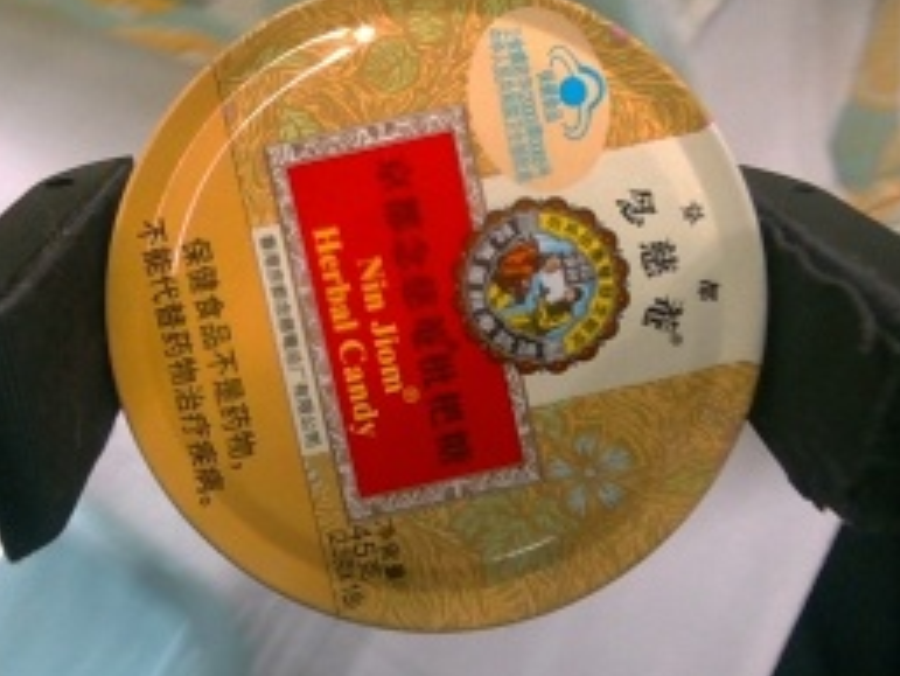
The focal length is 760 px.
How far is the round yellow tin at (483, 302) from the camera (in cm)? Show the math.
Actual size ≈ 6.8 cm
Edges: (110, 302), (761, 302)
Size in pixels = 761 - 110 = 651 px
Depth = focal length × actual size / size in pixels = 760 × 6.8 / 651 = 7.9 cm
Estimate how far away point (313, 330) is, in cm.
7.7
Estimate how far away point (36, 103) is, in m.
0.23
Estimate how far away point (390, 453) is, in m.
0.08
